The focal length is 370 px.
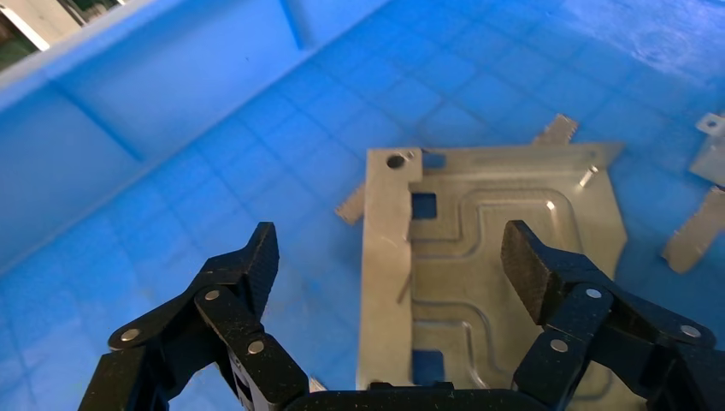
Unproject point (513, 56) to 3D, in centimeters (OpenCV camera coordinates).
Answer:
(10.5, -10.8, 25.9)

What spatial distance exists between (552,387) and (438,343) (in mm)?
94

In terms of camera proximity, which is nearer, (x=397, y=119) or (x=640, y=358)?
(x=640, y=358)

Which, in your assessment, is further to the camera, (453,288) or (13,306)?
(13,306)

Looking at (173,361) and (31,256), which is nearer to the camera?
(173,361)

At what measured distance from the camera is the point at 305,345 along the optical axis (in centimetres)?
18.3

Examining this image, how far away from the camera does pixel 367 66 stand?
10.99 inches

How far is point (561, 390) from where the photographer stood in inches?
2.92

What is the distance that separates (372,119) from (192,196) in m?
0.129

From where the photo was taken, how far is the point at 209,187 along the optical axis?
0.804 feet

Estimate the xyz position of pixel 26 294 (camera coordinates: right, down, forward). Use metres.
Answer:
(-0.206, 0.052, 0.226)

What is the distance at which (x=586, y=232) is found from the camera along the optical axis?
184mm

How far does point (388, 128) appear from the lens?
0.803 feet

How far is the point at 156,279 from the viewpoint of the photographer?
21.6 cm

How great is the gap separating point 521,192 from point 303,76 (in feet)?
0.596

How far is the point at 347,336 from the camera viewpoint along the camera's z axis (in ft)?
0.597

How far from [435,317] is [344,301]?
4.8cm
